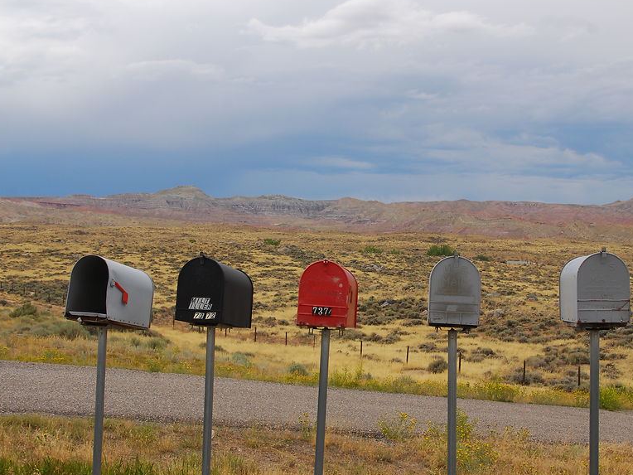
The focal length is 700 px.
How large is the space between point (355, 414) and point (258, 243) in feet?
224

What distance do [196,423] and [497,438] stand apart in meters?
4.37

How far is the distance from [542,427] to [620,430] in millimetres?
1421

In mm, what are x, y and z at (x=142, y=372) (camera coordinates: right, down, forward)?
(-3692, 2866, 14841)

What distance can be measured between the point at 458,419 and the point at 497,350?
17340 mm

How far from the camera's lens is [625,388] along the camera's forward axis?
17.2 m

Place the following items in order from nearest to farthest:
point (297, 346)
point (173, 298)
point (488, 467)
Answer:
point (488, 467), point (297, 346), point (173, 298)

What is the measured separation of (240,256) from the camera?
62.7 m

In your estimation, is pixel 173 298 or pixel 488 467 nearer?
pixel 488 467

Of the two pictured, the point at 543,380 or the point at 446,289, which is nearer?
the point at 446,289

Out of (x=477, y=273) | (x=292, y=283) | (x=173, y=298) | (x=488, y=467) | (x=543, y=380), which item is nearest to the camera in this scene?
(x=477, y=273)

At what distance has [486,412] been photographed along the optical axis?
13.0 m

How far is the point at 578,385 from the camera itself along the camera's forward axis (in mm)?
17828

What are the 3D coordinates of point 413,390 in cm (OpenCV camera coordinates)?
(210, 330, 1492)

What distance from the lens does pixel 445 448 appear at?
9.05 m

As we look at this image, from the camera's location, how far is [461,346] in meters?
26.9

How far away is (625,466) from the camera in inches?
322

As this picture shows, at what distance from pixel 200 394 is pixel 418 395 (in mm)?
4636

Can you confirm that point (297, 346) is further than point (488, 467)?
Yes

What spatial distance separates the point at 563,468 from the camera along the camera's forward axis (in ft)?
27.1

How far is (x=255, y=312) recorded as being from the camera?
35.0 metres

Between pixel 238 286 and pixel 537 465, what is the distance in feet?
15.3

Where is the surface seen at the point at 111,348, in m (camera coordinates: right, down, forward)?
(-5.36, 2.91, 18.38)
